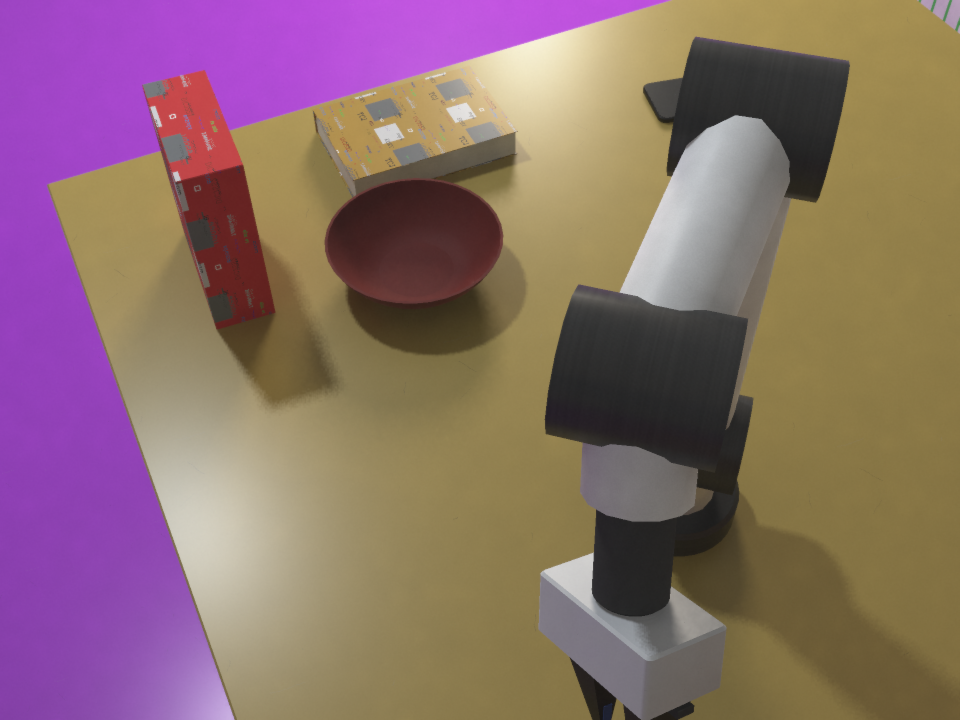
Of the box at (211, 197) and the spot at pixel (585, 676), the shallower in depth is the spot at pixel (585, 676).
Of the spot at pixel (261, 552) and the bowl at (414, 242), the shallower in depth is the spot at pixel (261, 552).
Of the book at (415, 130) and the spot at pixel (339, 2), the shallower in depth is the book at (415, 130).
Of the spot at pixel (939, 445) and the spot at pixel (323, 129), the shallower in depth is the spot at pixel (939, 445).
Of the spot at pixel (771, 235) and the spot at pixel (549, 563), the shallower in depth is the spot at pixel (771, 235).
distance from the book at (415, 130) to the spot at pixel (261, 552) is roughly 0.554 m
